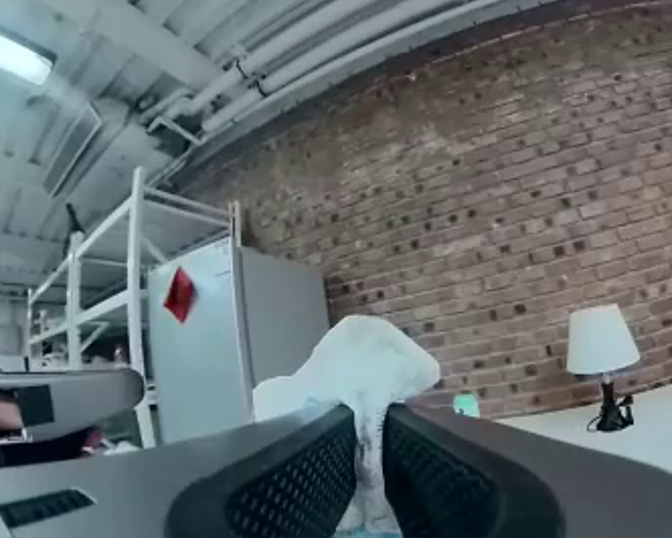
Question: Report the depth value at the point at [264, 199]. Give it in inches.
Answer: about 67 in

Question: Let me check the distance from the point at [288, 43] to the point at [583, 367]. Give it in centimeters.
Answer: about 169 cm

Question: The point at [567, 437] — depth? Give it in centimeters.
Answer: about 68 cm

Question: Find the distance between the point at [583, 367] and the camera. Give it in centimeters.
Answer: about 65 cm

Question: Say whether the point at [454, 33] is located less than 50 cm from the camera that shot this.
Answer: no

